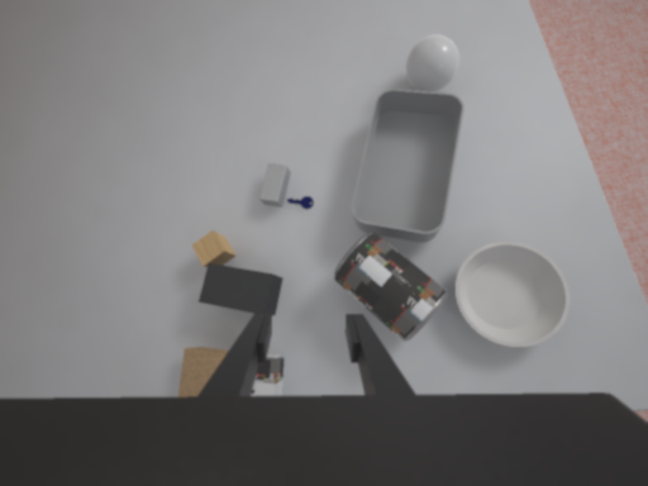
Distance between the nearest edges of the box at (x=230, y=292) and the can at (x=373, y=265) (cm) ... 8 cm
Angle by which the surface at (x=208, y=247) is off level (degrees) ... 0°
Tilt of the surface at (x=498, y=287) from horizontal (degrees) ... 0°
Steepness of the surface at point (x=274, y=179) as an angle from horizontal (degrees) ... 0°
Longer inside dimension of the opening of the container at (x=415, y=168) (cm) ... 18 cm
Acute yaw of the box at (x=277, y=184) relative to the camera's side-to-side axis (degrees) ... 78°
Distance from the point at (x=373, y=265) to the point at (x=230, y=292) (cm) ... 18 cm
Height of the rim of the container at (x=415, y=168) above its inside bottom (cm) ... 4 cm
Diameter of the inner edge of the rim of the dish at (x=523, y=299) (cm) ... 11 cm
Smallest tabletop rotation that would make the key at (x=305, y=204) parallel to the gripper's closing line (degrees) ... 21°
